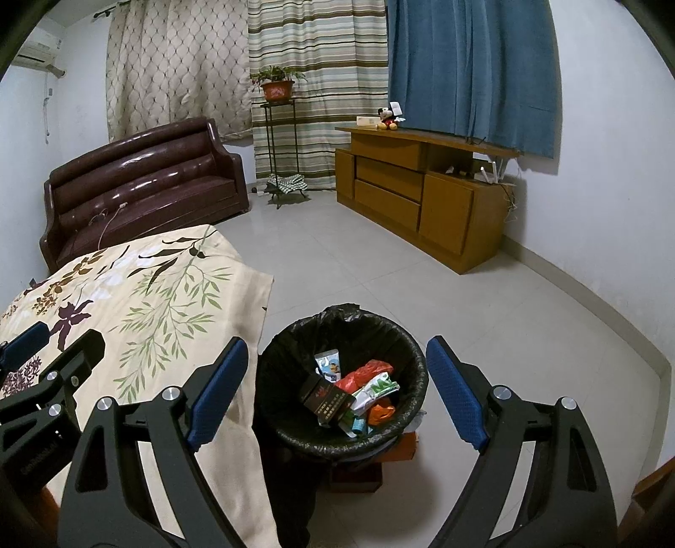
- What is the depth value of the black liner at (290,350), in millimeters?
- 408 millimeters or so.
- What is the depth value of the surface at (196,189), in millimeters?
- 1789 millimeters or so.
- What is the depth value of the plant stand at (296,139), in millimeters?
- 2110 millimeters or so.
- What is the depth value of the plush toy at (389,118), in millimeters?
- 1531 millimeters or so.
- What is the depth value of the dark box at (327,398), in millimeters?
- 341 millimeters or so.
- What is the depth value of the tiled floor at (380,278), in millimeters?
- 1313 millimeters or so.
